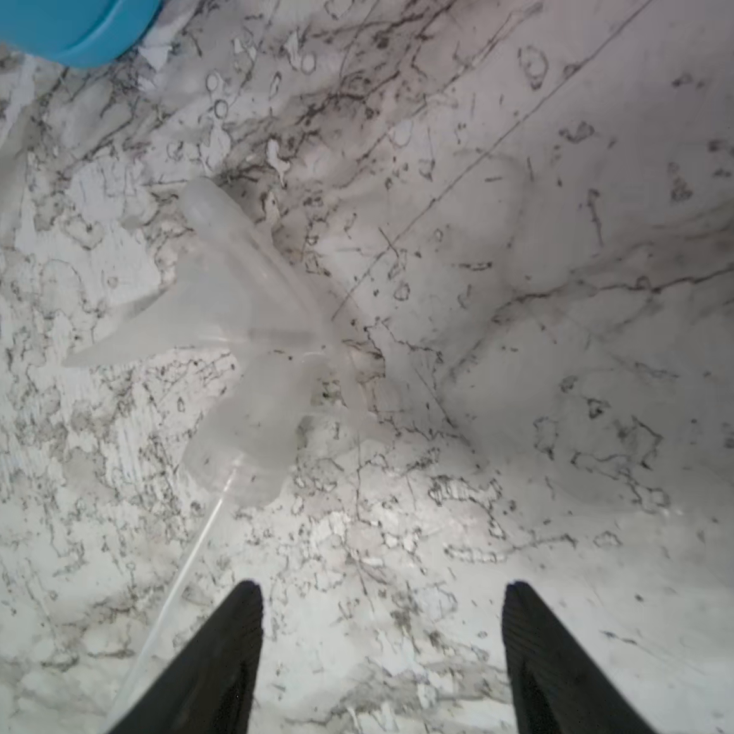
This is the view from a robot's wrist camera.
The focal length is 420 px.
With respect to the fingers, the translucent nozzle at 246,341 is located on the left.
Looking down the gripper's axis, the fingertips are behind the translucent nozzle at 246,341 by seven centimetres.
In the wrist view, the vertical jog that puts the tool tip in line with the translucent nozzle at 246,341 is three centimetres up.
